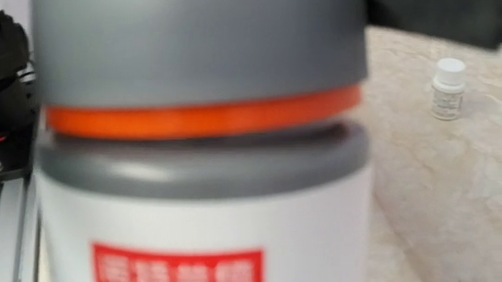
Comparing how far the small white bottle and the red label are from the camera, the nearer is the red label.
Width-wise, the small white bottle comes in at 3.2 centimeters.
